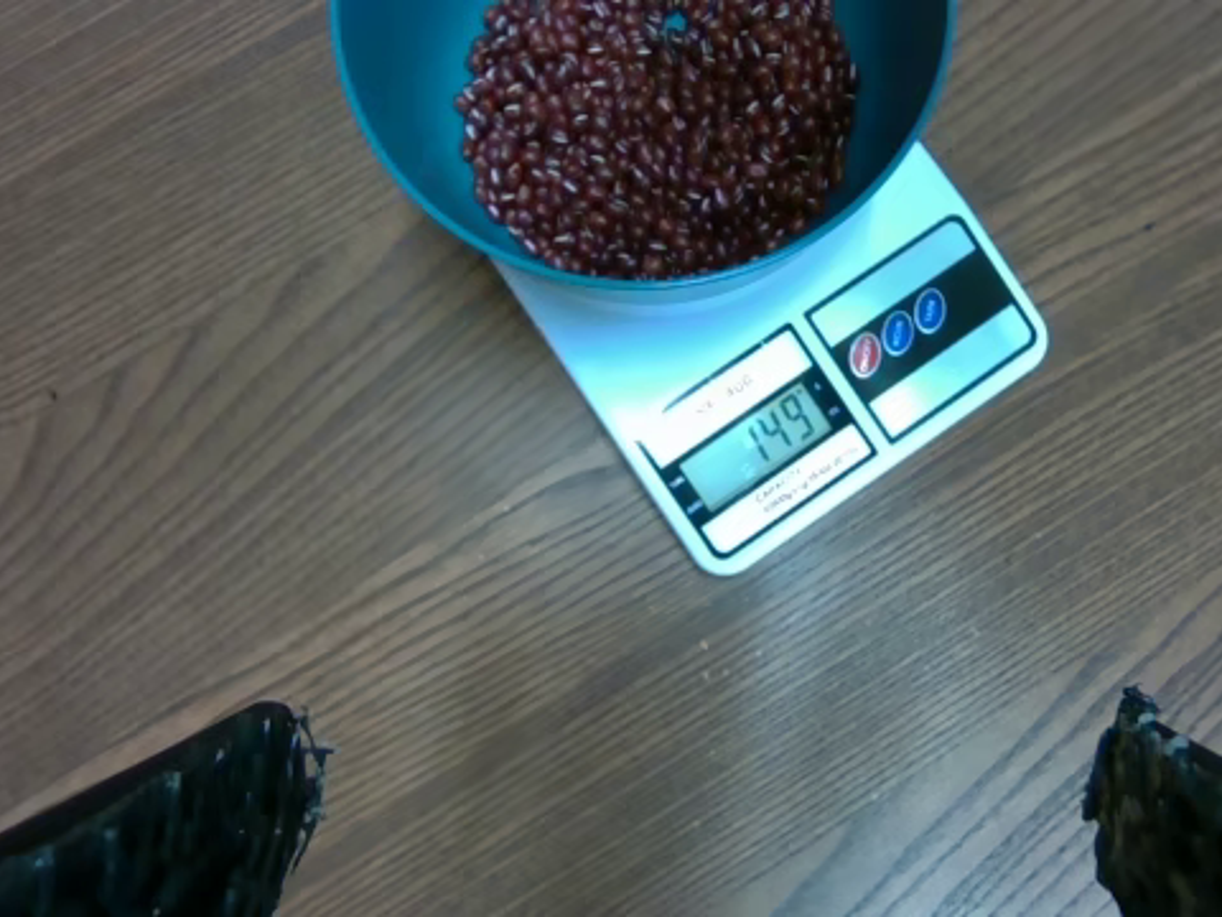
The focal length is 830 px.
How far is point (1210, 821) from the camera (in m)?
0.075
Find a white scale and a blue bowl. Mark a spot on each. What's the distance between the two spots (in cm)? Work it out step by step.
White scale: at (767, 393), depth ≈ 29.0 cm
Blue bowl: at (406, 39), depth ≈ 24.6 cm
Offset in the image plane ≈ 15.1 cm
Depth offset = 29.0 - 24.6 = 4.4 cm
Total distance = √(offset in the image plane² + depth offset²) = √(15.1² + 4.4²) = 15.7 cm
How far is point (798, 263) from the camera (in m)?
0.292
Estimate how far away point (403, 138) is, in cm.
23.3
